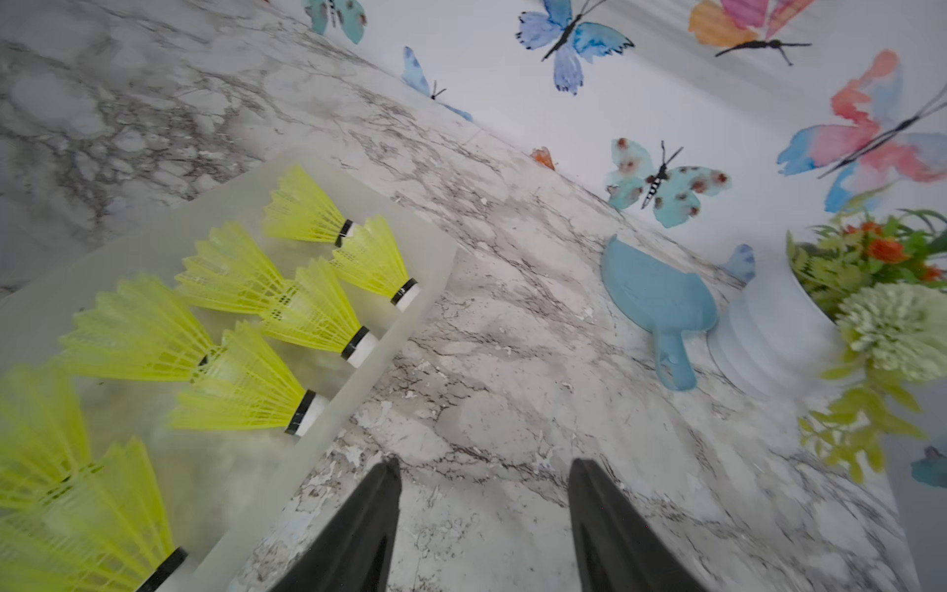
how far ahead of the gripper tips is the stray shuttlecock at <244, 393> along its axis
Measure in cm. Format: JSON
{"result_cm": 7.8}
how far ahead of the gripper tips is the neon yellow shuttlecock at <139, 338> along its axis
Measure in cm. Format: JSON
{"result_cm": 8.7}
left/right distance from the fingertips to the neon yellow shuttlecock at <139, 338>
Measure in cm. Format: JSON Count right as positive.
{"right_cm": -18.4}
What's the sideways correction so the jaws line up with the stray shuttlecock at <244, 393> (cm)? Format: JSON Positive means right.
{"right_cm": -13.0}
